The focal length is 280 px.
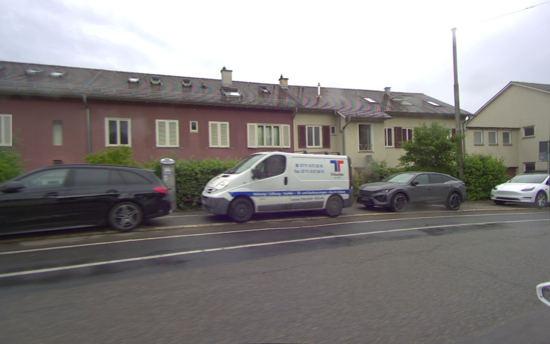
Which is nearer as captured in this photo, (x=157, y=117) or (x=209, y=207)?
(x=209, y=207)

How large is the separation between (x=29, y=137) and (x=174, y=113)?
22.2 feet

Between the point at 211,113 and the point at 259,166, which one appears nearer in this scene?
the point at 259,166

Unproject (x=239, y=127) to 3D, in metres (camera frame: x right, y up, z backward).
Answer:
(-2.30, 2.68, -17.13)

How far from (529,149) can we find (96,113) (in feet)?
103

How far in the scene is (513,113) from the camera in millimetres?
24262

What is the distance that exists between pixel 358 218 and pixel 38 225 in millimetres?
7965

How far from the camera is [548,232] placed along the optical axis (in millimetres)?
7138

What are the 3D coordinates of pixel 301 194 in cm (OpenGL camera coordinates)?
(74, -57, -842)

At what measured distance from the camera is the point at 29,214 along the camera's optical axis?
5.32 metres

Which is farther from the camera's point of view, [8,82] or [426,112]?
[426,112]

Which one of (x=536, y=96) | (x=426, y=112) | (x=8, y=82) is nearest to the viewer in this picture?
(x=8, y=82)

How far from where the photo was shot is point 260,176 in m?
7.78

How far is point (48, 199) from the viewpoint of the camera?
18.1 ft

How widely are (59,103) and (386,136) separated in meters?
20.5

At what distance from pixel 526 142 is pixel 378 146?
14.7 m

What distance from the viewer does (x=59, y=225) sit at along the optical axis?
5.65m

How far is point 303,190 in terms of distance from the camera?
8459 millimetres

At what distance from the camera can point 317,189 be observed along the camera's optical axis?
28.4 feet

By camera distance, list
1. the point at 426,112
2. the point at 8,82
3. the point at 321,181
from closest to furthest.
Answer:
the point at 321,181
the point at 8,82
the point at 426,112

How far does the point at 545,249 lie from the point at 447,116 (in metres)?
19.1

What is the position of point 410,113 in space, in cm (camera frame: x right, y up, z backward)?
(999, 431, -2107)

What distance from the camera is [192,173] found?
1015 centimetres
